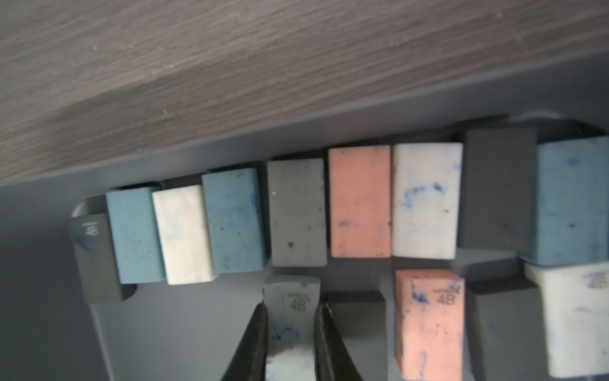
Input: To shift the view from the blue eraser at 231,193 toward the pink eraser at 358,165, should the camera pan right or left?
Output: right
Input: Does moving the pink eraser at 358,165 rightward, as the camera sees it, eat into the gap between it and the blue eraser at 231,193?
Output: no
